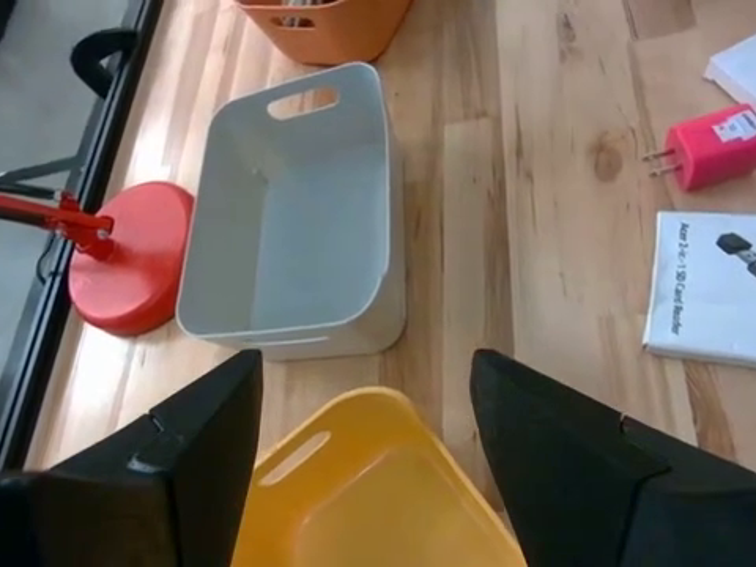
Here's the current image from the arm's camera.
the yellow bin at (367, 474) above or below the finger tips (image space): Below.
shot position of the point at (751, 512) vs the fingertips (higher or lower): Lower.
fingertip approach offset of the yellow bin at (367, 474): 6.4 in.
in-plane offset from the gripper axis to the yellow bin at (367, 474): 0.5 in right / 6.4 in down.
